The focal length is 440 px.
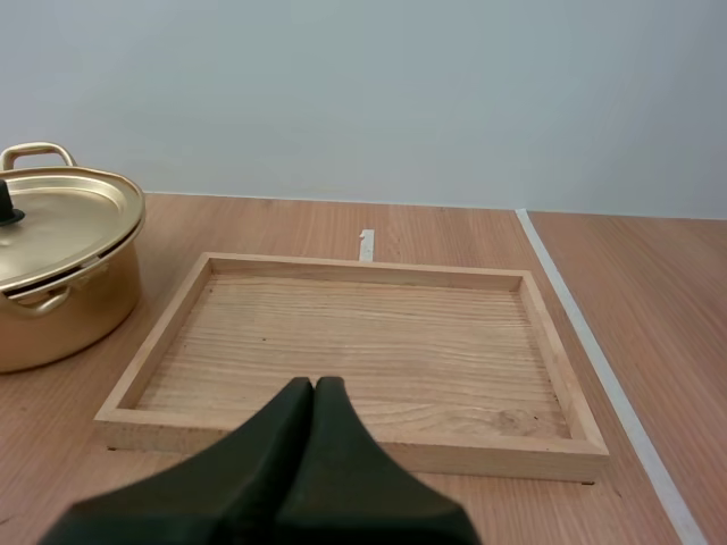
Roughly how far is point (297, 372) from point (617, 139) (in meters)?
0.383

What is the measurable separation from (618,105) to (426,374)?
0.328 meters

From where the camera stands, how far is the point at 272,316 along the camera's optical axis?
314 millimetres

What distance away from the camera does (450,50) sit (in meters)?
0.389

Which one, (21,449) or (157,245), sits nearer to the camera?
(21,449)

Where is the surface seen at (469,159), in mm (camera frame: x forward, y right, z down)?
(447, 105, -120)

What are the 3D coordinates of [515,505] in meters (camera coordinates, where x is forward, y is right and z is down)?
(0.217, 0.074, 0.114)

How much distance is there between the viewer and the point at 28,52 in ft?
1.333

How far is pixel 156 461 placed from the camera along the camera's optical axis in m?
0.231

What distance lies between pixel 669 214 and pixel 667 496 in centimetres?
35.4

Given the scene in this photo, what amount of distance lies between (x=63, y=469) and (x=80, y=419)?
31 millimetres

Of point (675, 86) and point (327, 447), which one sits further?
point (675, 86)

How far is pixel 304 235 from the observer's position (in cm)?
42.2

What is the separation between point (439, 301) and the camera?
1.091 ft

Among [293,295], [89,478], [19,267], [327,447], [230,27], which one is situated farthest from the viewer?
[230,27]

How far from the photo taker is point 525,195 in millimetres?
468

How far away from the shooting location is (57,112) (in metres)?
0.439

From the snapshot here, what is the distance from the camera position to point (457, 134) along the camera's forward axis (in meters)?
0.433

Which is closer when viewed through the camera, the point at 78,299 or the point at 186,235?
the point at 78,299

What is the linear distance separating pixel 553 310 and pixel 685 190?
250 millimetres

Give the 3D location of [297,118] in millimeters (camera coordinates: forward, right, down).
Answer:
(431, -68, -156)

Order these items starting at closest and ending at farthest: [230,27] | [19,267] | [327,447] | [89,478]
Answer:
1. [327,447]
2. [89,478]
3. [19,267]
4. [230,27]

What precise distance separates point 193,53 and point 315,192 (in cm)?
17.1
